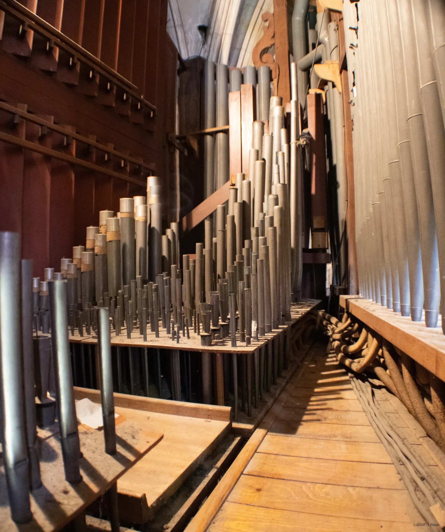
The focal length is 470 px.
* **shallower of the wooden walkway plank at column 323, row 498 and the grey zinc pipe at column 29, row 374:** The grey zinc pipe
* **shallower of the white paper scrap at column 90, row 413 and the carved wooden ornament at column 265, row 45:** The white paper scrap
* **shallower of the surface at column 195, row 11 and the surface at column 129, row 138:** The surface at column 129, row 138
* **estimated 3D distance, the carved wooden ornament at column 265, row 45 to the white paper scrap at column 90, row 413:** 4.0 meters
